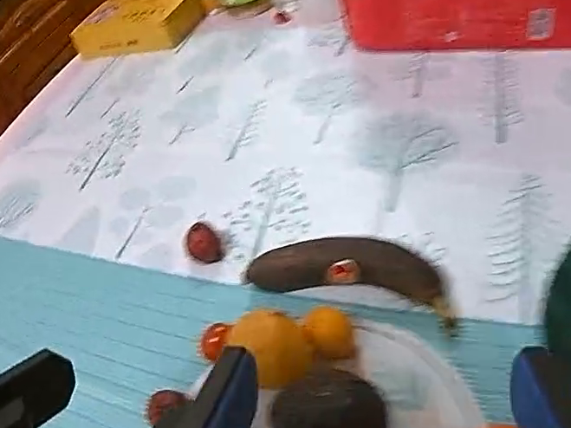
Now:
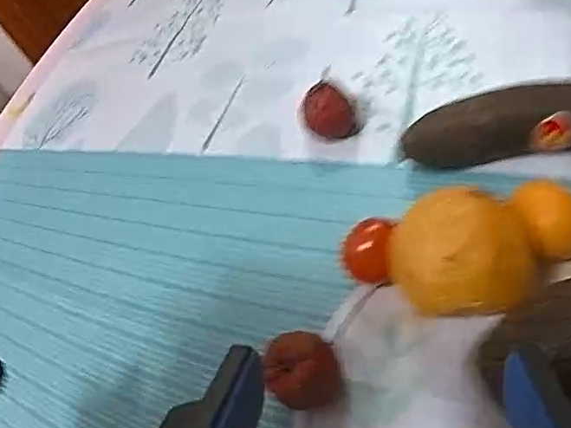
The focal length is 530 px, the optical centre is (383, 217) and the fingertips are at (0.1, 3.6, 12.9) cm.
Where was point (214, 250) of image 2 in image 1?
[120, 332]
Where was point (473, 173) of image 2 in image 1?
[290, 295]
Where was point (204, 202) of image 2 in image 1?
[114, 297]
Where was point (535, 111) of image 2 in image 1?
[331, 258]
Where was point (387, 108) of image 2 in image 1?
[243, 243]
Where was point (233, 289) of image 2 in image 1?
[130, 360]
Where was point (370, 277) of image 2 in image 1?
[215, 359]
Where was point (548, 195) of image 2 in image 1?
[330, 315]
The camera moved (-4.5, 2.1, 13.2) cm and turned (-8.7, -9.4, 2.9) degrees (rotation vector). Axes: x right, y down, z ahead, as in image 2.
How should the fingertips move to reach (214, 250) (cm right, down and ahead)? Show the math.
Same point in image 1: (120, 332)
Lens distortion: too large to triangulate
Estimated depth ≈ 26.8 cm
Right of the camera ≈ -8.9 cm
Down from the camera ≈ 1.7 cm
Offset = (right, down, depth) - fingertips = (-8.9, 1.7, 26.8) - (0.1, 3.6, 12.9) = (-9.0, -1.9, 13.9) cm
Between the fingers? no
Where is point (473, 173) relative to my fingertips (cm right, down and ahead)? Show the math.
Same point in image 1: (290, 295)
Lens distortion: small
Without the rotation = (290, 295) rotated by (8.7, 9.4, -2.9) degrees = (380, 216)
Shift in x = 380 - 473 = -93 px
Pixels from centre = 380 - 383 = -3 px
Depth = (focal length * move right - pixels from centre * move ahead) / shift = (530 * (-4.5) - (-3) * 13.2) / (-93) = (-2385 - (-39.6)) / (-93) = -2345.4 / (-93) = 25.2 cm
Right of the camera = (x - centre x) * depth / focal length = (473 - 383) * 25.2 / 530 = 4.3 cm
Down from the camera = (y - centre y) * depth / focal length = (173 - 217) * 25.2 / 530 = -2.1 cm
Offset = (right, down, depth) - fingertips = (4.3, -2.1, 25.2) - (0.1, 3.6, 12.9) = (4.2, -5.7, 12.3) cm
Between the fingers? no
